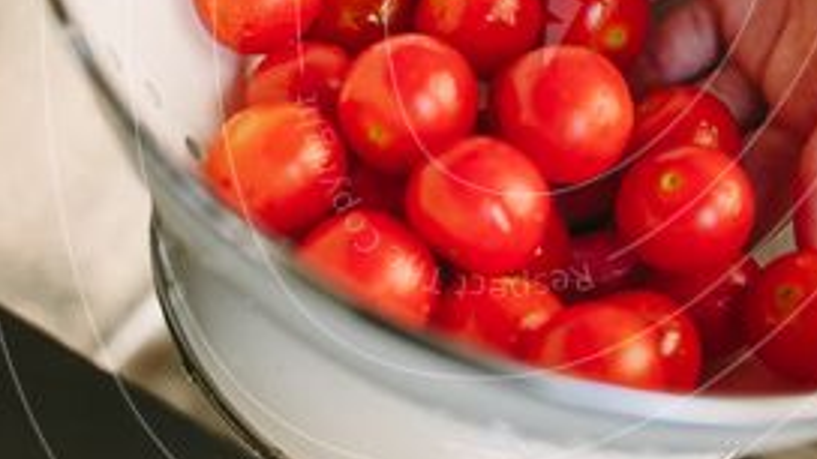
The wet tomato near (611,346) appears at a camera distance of 52.2 cm.
